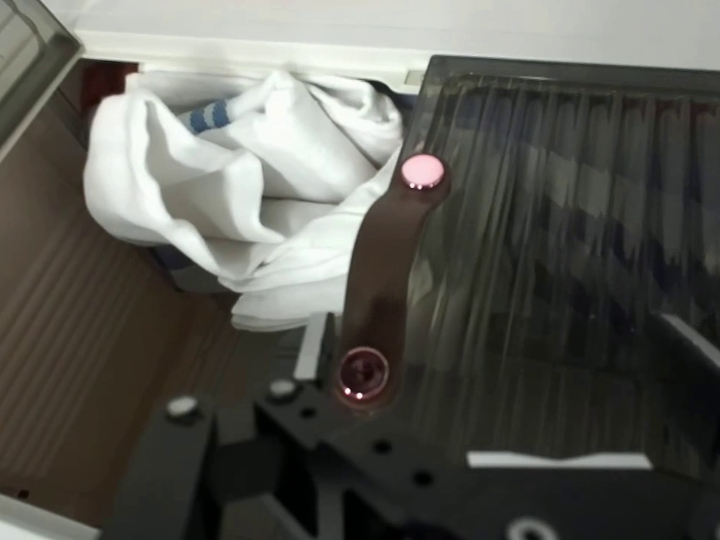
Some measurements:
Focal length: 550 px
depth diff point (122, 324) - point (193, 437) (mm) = 342
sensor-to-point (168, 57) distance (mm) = 296
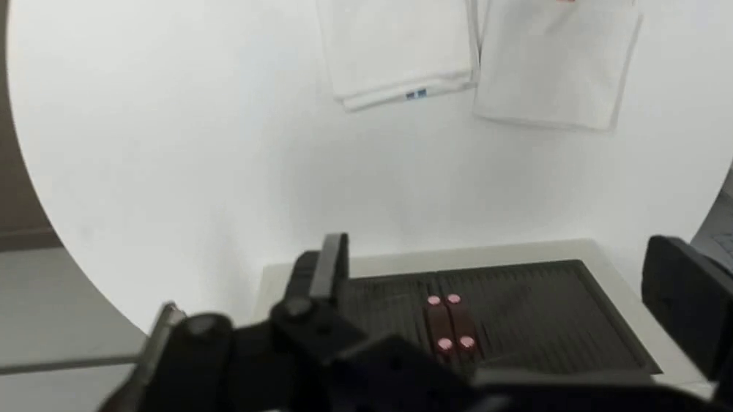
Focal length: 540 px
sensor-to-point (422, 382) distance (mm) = 88
